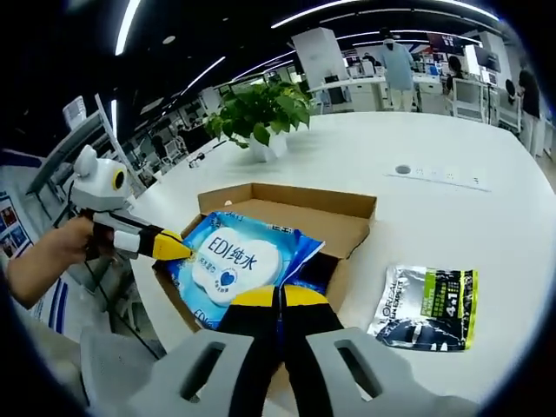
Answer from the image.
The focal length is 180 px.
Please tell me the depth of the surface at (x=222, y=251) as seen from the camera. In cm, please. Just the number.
17.6
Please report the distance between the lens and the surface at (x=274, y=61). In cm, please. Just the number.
472.3
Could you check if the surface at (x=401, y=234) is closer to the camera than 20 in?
Yes
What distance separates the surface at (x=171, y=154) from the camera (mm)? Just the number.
4473
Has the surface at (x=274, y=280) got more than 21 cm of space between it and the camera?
No
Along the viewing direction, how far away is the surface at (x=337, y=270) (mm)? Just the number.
162
